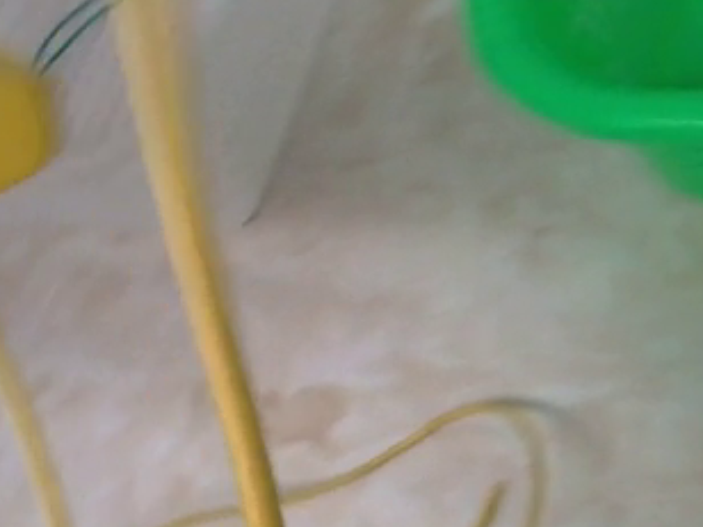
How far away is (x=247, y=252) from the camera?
15.65 inches

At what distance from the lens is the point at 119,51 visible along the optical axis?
1.689 feet

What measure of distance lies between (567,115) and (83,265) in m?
0.286

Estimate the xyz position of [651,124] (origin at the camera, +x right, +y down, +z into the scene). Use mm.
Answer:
(71, -33, 221)

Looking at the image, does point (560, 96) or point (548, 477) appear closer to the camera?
point (560, 96)

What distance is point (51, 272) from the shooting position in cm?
45.4

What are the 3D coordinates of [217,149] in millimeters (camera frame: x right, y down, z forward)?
(-51, -44, 343)

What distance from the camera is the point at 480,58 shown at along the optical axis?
0.260m

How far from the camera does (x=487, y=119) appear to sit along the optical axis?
37.3cm

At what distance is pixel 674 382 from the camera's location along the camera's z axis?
28.7cm

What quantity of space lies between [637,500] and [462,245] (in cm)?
11.6

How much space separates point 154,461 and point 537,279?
169mm

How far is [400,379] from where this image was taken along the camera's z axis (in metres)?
0.330

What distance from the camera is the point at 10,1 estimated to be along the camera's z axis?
515mm

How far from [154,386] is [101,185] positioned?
0.430 ft

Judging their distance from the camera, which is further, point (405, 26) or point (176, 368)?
point (405, 26)

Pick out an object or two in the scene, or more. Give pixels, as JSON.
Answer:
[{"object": "yellow strand", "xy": [199, 290]}]
